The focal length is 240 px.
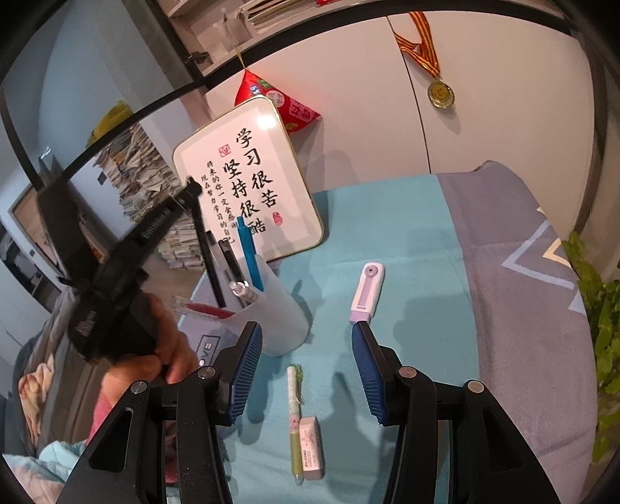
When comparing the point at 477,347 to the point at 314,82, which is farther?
the point at 314,82

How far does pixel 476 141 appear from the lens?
1.302 ft

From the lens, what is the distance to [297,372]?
227mm

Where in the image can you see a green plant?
[596, 309]

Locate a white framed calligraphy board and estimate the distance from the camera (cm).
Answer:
(252, 182), 32.2 cm

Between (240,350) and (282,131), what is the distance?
293 mm

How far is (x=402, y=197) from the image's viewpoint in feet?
1.139

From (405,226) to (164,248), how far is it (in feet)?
5.174

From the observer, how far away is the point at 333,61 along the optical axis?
0.369 meters

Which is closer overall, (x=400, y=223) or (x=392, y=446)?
(x=392, y=446)

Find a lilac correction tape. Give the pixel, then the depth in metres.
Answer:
(368,293), 0.246 metres

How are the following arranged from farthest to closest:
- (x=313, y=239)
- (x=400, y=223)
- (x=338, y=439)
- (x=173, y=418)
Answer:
(x=313, y=239) → (x=400, y=223) → (x=338, y=439) → (x=173, y=418)

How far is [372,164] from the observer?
1.819ft

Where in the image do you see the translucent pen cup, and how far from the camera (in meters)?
[277, 309], 0.214 meters

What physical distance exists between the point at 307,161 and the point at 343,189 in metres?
0.236

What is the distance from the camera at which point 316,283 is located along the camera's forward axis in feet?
0.995

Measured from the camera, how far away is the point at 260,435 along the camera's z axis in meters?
0.195

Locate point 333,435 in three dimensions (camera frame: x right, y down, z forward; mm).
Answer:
(23, 153, 174)

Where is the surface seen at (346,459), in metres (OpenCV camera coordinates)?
(0.033, 0.168, 0.153)

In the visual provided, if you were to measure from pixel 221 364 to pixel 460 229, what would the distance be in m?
0.303

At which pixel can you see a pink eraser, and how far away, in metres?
[312,445], 0.166 metres

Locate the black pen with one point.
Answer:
(209, 259)

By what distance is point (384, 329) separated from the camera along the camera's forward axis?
22.7 centimetres
